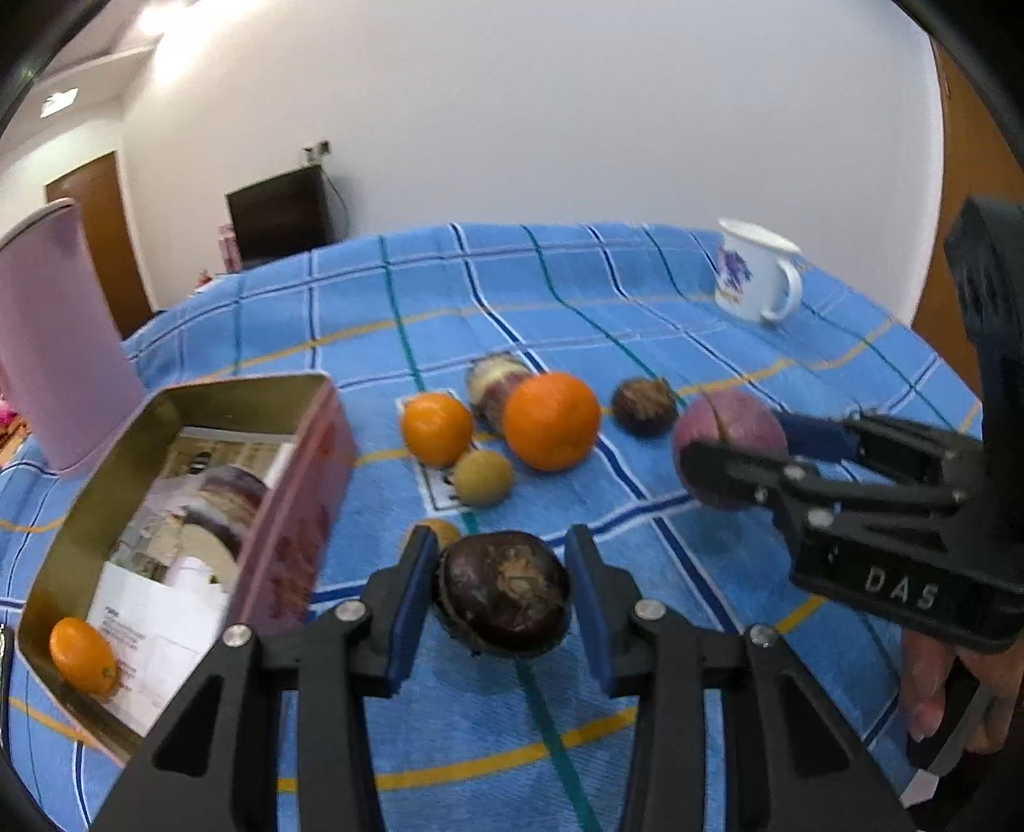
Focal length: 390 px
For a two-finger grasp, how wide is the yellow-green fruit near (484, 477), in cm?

2.8 cm

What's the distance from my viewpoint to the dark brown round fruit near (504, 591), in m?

Depth: 0.099 m.

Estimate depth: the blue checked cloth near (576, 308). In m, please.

Depth: 0.344 m.

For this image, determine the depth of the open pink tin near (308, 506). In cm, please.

The open pink tin near (308, 506) sits about 14.8 cm away.

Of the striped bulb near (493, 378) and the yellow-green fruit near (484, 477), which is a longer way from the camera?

I'd go with the striped bulb.

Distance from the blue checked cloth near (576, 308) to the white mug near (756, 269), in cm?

Looks like 19.9 cm.

